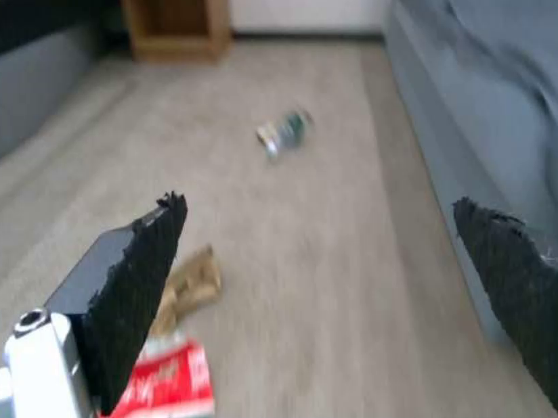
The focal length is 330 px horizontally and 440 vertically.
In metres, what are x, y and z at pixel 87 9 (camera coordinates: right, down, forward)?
(-0.775, -0.611, 1.372)

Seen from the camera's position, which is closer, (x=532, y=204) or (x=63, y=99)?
(x=532, y=204)

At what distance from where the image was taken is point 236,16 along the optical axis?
5.795ft

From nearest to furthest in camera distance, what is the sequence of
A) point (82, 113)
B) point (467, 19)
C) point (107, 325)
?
point (107, 325), point (467, 19), point (82, 113)

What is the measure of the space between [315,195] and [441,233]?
0.967 feet

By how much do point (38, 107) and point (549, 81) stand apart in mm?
1368

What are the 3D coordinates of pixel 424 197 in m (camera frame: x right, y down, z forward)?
(0.357, -0.022, 0.788)

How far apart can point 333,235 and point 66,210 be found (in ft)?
2.12

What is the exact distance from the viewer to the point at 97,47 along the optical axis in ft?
5.26

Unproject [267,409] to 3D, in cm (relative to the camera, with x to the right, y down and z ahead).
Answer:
(-1.5, 21.5, 47.2)

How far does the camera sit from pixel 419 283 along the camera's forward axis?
0.61 meters

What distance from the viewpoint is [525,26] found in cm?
51.5

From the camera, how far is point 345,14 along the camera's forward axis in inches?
66.55

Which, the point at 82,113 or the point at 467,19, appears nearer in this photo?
the point at 467,19

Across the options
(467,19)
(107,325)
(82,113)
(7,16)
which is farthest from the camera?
(82,113)

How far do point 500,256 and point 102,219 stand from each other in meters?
0.85

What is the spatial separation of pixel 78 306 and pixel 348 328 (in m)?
0.53

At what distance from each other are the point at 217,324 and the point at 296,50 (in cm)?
133.9

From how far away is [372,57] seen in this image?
1.55 meters

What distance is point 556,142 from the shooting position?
0.33 meters

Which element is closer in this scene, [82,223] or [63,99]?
[82,223]

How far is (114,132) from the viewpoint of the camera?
1.10 metres

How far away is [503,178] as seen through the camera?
1.463 ft
